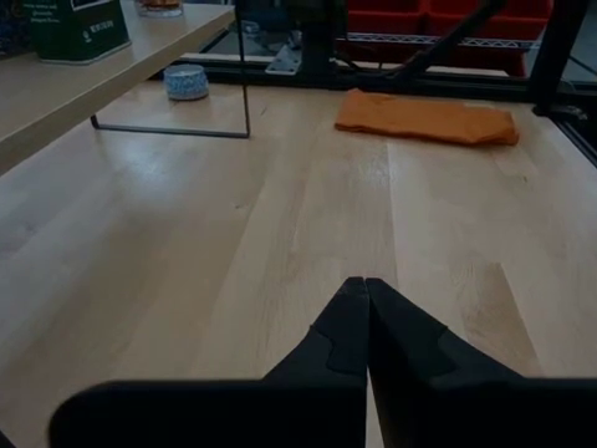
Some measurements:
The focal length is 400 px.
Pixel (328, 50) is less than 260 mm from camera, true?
No
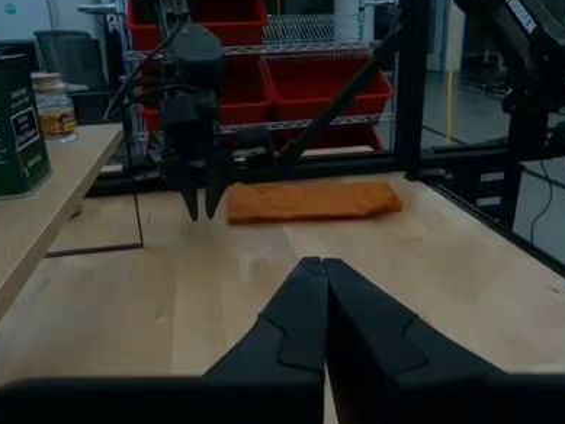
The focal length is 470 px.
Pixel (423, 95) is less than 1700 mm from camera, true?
Yes
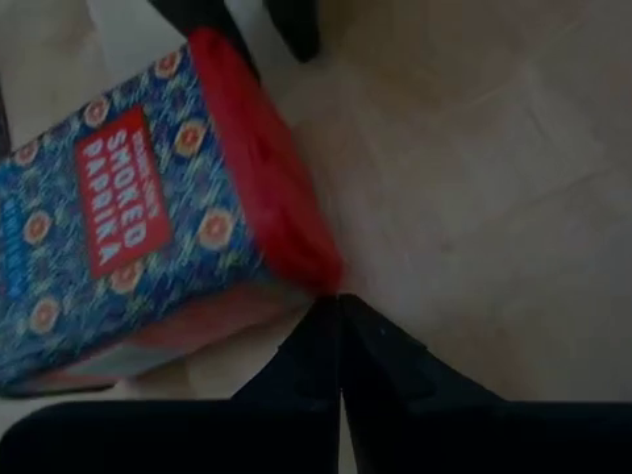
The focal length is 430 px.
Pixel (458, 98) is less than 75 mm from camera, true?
No
